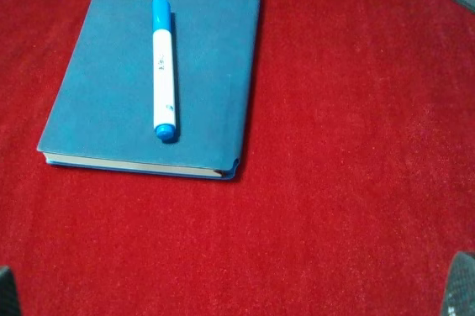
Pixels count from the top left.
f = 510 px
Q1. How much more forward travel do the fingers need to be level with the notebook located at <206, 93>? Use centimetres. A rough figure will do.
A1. 30cm

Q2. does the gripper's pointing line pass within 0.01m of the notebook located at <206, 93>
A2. No

